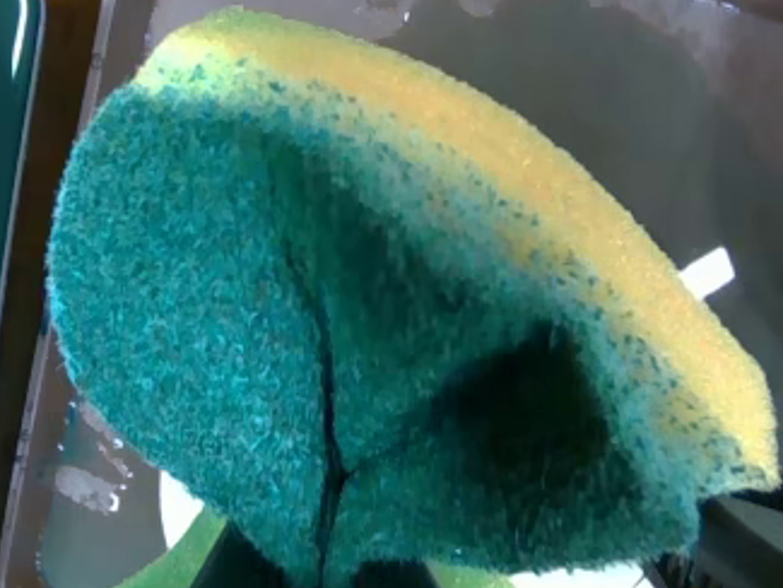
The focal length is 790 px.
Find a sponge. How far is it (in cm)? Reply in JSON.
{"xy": [386, 333], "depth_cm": 7.2}
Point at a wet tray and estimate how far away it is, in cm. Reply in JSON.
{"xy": [670, 46], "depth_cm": 25.7}
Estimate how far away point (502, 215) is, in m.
0.070
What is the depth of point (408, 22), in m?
0.243
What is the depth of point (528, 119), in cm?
25.7
